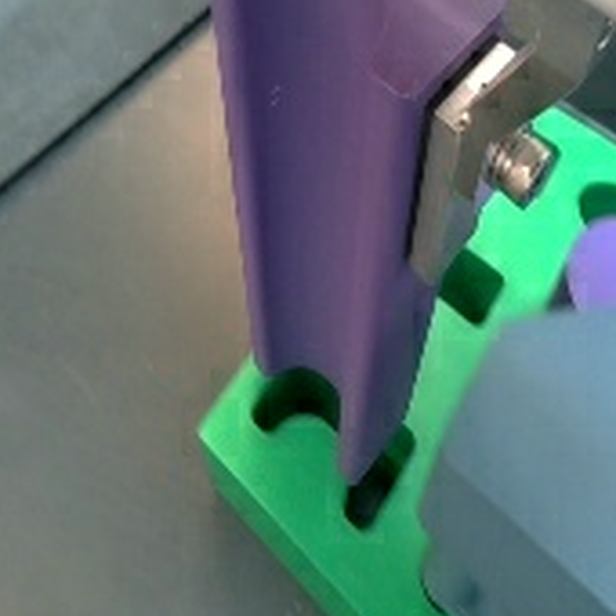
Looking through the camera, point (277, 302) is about 0.206 metres away.
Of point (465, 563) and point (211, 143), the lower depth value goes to point (465, 563).
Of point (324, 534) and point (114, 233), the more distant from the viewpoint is point (114, 233).
